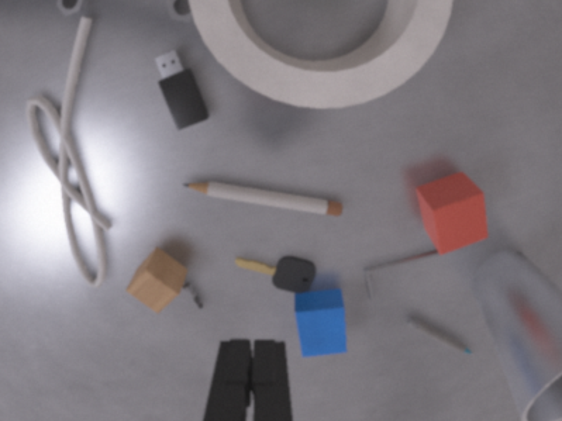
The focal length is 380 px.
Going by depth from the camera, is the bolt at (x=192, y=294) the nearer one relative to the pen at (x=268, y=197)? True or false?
False

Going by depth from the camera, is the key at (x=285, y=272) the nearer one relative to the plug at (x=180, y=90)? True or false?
False

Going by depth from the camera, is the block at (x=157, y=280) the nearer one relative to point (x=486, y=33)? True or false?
False

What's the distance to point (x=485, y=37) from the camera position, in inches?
Depth: 6.8 inches.

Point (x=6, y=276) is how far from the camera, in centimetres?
Roughly 25.7 centimetres from the viewpoint.

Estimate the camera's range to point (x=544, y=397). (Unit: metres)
I'd estimate 0.181 metres.

